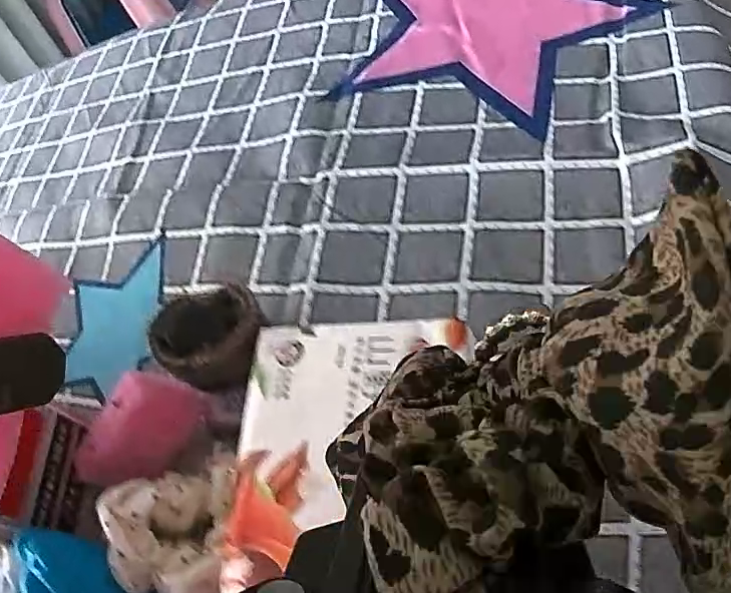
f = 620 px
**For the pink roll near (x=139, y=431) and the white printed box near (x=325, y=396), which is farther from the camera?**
That's the pink roll.

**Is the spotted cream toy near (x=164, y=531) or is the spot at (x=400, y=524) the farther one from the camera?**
The spotted cream toy near (x=164, y=531) sits farther back.

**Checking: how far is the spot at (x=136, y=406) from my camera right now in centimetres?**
Depth: 27.9 centimetres.

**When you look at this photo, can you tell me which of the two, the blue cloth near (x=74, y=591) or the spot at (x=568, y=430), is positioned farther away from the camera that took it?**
That's the blue cloth near (x=74, y=591).

